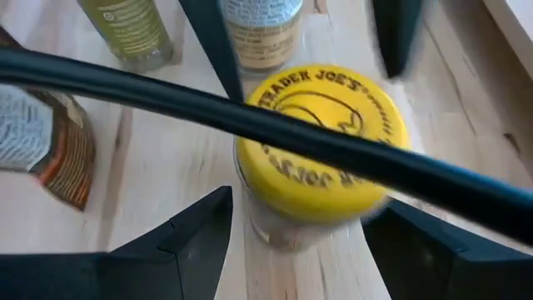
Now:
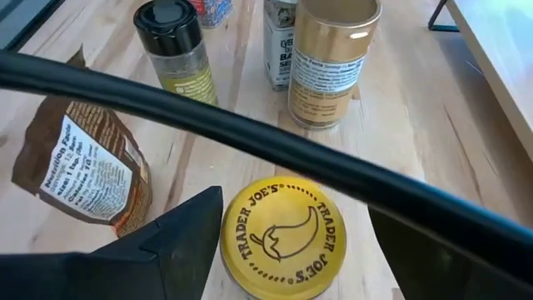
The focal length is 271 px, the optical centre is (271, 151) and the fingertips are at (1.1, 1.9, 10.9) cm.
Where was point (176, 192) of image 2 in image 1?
[123, 137]
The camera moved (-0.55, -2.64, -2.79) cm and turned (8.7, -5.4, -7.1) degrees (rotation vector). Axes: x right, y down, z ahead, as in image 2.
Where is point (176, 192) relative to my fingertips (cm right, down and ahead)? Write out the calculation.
In image 1: (123, 137)
Lens distortion: small
Without the rotation = (123, 137) rotated by (-8.7, 5.4, 7.1) degrees = (155, 162)
Shift in y = 162 - 192 = -30 px
Pixels from centre = 162 - 151 = 11 px
Depth = (focal length * move down - pixels from centre * move ahead) / shift = (271 * (-2.64) - 11 * (-2.79)) / (-30) = (-715.44 - (-30.69)) / (-30) = -684.75 / (-30) = 22.8 cm
Right of the camera = (x - centre x) * depth / focal length = (176 - 271) * 22.8 / 271 = -8.0 cm
Down from the camera = (y - centre y) * depth / focal length = (192 - 151) * 22.8 / 271 = 3.4 cm
Offset = (right, down, depth) - fingertips = (-8.0, 3.4, 22.8) - (1.1, 1.9, 10.9) = (-9.1, 1.5, 11.9) cm
Between the fingers? no
